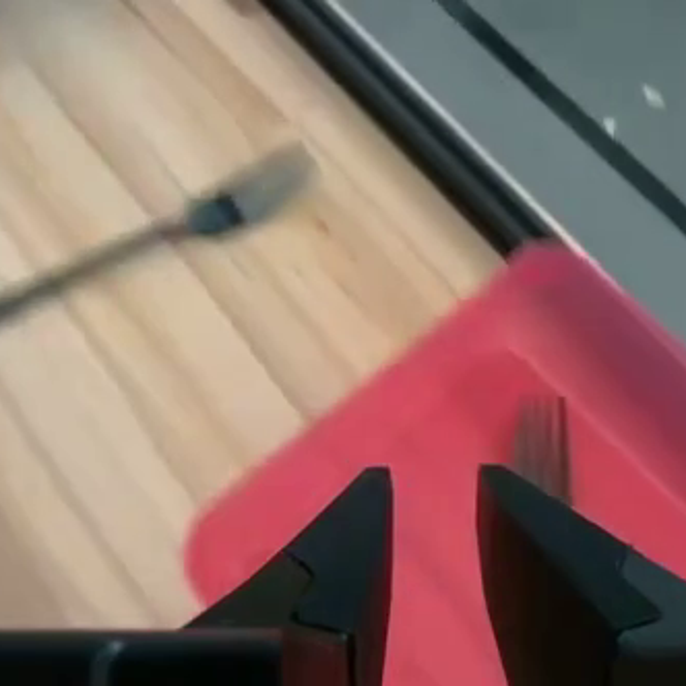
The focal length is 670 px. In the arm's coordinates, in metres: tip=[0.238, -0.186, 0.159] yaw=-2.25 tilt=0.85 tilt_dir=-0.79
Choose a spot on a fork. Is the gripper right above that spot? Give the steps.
Fork: pixel (540, 439)
Spot straight below the gripper: (352, 627)
Gap right in the image: about 0.081 m
Gap up in the image: about 0.078 m
Image right, in the arm's axes = (cos(yaw), sin(yaw)) = (cos(-2.25), sin(-2.25)) = (-0.628, -0.778)
Image up, in the arm's axes = (-sin(yaw), cos(yaw)) = (0.778, -0.628)
Move = gap right * image right + gap up * image up = 0.081 * (-0.628, -0.778) + 0.078 * (0.778, -0.628) = (0.010, -0.112) m
Goal = tip + move = (0.238, -0.186) + (0.010, -0.112) = (0.248, -0.298) m
Length of the move = sqrt(0.010^2 + (-0.112)^2) = 0.112 m
Lined up (within 0.02 m)? 0.112 >= 0.02, so no
